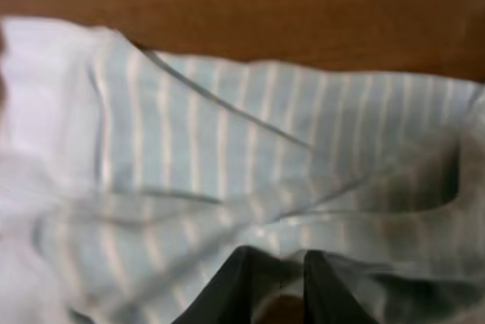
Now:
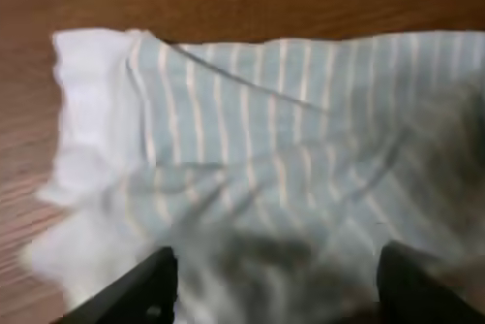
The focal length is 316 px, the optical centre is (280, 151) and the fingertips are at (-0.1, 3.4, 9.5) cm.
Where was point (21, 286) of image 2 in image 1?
out of view
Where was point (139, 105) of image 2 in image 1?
[99, 116]
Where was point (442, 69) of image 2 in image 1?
[434, 113]
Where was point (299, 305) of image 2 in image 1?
out of view
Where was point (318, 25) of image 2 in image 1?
[312, 52]
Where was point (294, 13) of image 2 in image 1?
[289, 35]
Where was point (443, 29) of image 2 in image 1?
[436, 74]
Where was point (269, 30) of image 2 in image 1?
[258, 50]
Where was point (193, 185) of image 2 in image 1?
[152, 221]
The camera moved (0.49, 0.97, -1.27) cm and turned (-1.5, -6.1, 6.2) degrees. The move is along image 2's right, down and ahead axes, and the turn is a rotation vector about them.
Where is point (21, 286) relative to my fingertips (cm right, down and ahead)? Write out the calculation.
In image 1: out of view, so can't triangulate
Depth ≈ 11.8 cm
Right of the camera = (x − centre x) × depth / focal length = (21 − 280) × 11.8 / 316 = -9.7 cm
Down from the camera = (y − centre y) × depth / focal length = (286 − 151) × 11.8 / 316 = 5.0 cm
From the fingertips = (right, down, depth) − fingertips = (-9.7, 5.0, 11.8) − (-0.1, 3.4, 9.5) = (-9.6, 1.6, 2.3) cm
Between the fingers? no
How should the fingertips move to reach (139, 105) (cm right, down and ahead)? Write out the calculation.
In image 1: (99, 116)
Lens distortion: small
Without the rotation = (99, 116) rotated by (1.5, 6.1, -6.2) degrees = (138, 127)
Parallax in y = 127 − 105 = 22 px
Pixels from centre = 127 − 151 = -24 px
Depth = (focal length × move down − pixels from centre × move ahead) / parallax = (316 × 0.97 − (-24) × (-1.27)) / 22 = (306.52 − 30.48) / 22 = 276.04 / 22 = 12.5 cm
Right of the camera = (x − centre x) × depth / focal length = (139 − 280) × 12.5 / 316 = -5.6 cm
Down from the camera = (y − centre y) × depth / focal length = (105 − 151) × 12.5 / 316 = -1.8 cm
From the fingertips = (right, down, depth) − fingertips = (-5.6, -1.8, 12.5) − (-0.1, 3.4, 9.5) = (-5.5, -5.2, 3.0) cm
Between the fingers? no
